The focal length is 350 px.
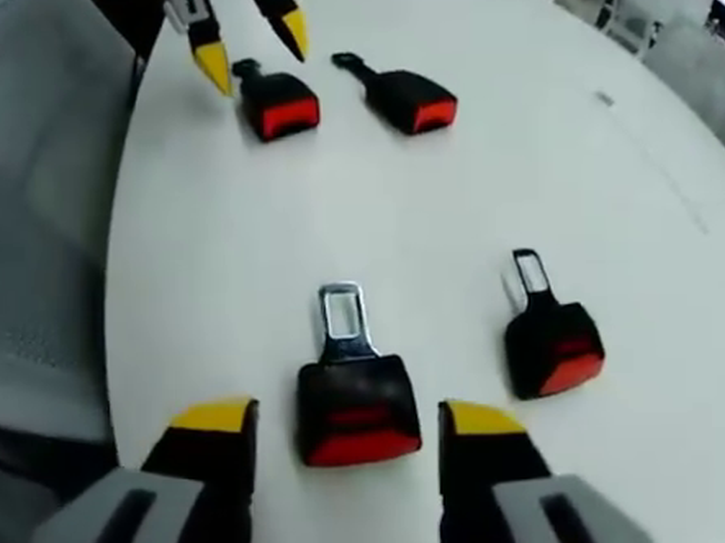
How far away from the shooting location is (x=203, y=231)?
0.196 metres

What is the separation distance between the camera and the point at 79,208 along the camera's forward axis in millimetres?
200

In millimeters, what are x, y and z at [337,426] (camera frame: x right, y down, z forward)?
(-8, 59, 122)

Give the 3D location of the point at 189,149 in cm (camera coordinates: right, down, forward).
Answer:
(-13.4, -9.4, 23.3)

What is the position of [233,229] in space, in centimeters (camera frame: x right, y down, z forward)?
(-7.8, -2.5, 19.9)

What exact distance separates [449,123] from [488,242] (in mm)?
117

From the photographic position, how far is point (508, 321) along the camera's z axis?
184 millimetres

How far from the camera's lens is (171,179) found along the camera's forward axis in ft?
0.711

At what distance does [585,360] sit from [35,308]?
0.302 m

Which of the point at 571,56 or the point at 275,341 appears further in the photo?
the point at 571,56

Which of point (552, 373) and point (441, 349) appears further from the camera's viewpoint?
point (441, 349)

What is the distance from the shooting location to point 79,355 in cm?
15.5

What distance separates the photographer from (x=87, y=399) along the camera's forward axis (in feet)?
0.458

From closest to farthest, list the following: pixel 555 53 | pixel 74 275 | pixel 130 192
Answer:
pixel 74 275, pixel 130 192, pixel 555 53

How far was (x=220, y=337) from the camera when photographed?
0.165 m

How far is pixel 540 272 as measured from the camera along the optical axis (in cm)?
19.2

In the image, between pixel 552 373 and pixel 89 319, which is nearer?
pixel 552 373

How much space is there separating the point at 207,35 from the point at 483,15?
0.556 meters

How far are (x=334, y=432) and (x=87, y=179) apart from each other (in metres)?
0.278

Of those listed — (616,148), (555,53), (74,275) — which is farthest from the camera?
(555,53)

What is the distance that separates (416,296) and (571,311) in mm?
88

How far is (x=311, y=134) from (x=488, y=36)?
1.284 ft

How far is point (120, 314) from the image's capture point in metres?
0.162
